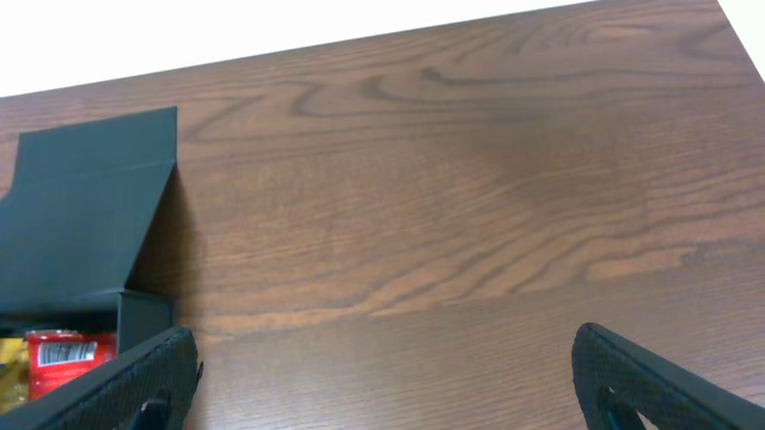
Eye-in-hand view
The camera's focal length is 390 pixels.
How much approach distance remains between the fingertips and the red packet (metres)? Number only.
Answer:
0.194
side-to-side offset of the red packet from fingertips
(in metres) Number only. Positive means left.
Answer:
+0.288
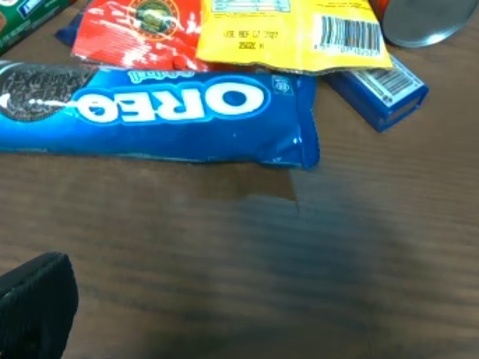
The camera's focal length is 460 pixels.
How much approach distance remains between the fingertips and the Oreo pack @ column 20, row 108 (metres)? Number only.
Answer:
0.112
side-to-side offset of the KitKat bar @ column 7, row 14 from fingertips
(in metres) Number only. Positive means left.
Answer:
+0.158
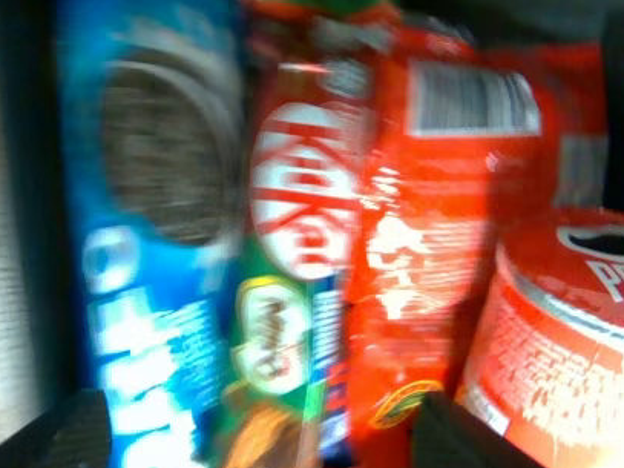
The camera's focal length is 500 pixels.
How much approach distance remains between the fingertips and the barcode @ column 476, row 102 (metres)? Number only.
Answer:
0.071
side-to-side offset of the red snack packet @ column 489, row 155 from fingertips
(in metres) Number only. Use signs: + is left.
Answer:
-0.068
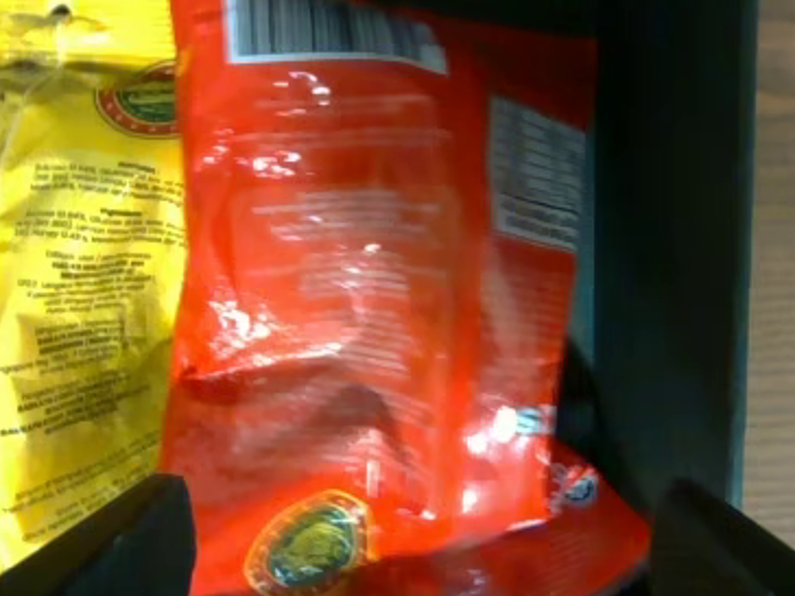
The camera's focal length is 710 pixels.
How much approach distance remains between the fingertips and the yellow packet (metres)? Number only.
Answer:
0.076
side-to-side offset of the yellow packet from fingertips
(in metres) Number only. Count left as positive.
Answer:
+0.086
